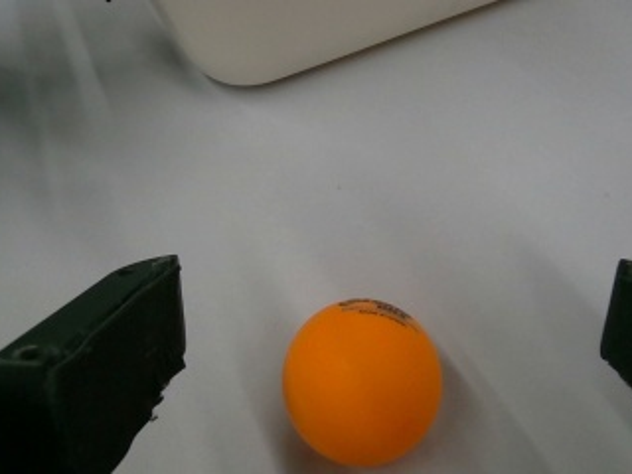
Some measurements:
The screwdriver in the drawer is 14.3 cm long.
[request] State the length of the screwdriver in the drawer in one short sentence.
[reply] The screwdriver in the drawer is 14.3 cm long.
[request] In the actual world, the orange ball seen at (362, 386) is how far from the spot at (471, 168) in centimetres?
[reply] 11.4cm
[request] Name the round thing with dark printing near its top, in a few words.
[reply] an orange ping-pong ball
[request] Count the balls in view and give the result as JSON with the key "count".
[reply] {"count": 1}
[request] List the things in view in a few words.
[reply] orange ball, black gripper jaws, off-white object with rounded corner, white surface
